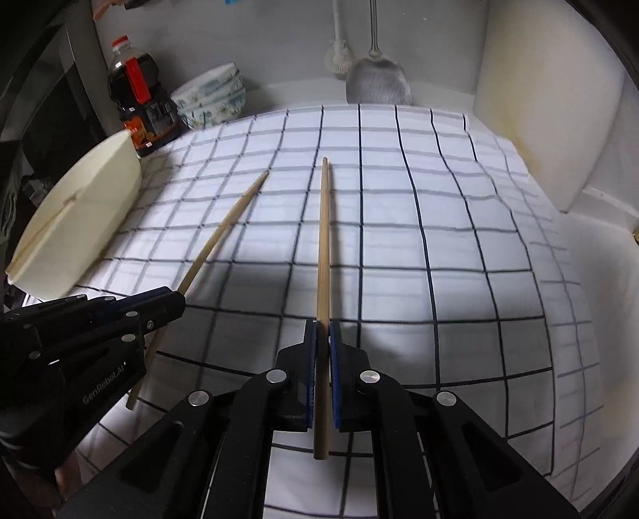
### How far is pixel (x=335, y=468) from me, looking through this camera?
Approximately 3.8 in.

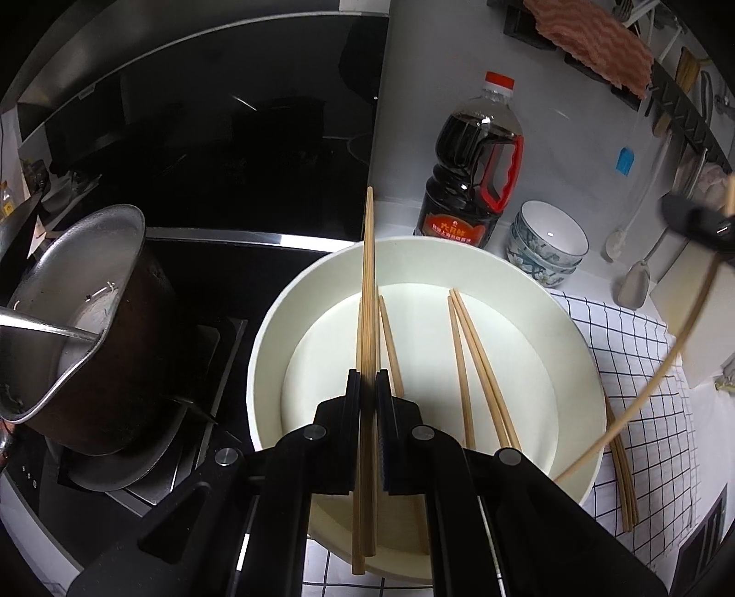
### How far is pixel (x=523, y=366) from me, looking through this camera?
Approximately 10.0 in.

